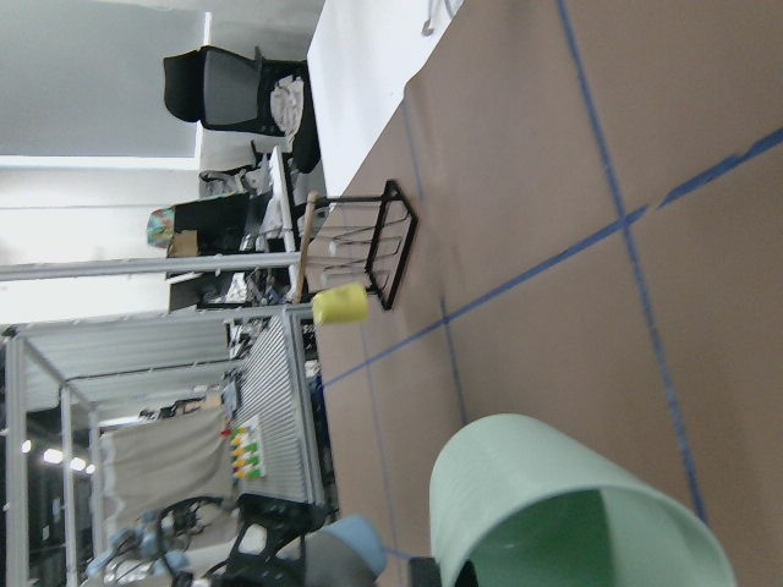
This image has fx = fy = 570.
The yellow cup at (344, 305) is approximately 2.5 inches in width.
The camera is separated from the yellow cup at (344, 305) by 40.7 inches.
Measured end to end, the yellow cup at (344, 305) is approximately 4.1 inches.
